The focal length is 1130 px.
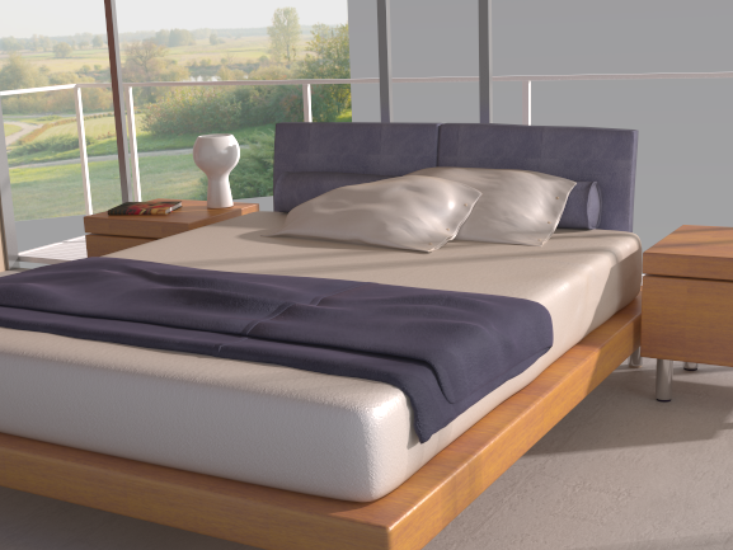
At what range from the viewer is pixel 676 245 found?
13.5 ft

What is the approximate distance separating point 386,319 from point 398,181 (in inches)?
57.9

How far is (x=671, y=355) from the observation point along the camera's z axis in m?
4.05

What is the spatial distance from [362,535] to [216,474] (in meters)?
0.45

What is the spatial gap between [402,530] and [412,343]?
527mm

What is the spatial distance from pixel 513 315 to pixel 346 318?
479mm

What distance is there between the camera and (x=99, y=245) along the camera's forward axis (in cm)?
527

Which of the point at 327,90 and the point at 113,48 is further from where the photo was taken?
the point at 327,90

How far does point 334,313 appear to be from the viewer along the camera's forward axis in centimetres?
318

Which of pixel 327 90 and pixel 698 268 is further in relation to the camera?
pixel 327 90

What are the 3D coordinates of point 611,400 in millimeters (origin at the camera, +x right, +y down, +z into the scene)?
(903, 465, 4188)

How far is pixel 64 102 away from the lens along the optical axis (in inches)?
909

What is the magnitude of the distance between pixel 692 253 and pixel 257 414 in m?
1.95

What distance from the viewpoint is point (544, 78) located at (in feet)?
19.1

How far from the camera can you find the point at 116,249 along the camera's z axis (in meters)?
5.22

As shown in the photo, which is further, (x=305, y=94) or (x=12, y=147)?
(x=12, y=147)

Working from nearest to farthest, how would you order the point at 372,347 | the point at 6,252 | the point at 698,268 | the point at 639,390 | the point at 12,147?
the point at 372,347
the point at 698,268
the point at 639,390
the point at 6,252
the point at 12,147

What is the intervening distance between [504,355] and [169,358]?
907 millimetres

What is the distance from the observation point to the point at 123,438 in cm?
289

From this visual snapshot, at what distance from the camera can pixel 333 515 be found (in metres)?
2.57

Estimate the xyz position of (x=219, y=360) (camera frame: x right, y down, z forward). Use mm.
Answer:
(-383, 221, 2906)

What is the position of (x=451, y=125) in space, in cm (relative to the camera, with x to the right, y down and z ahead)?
(36, -64, 483)

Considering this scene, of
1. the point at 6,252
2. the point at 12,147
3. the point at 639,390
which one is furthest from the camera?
the point at 12,147
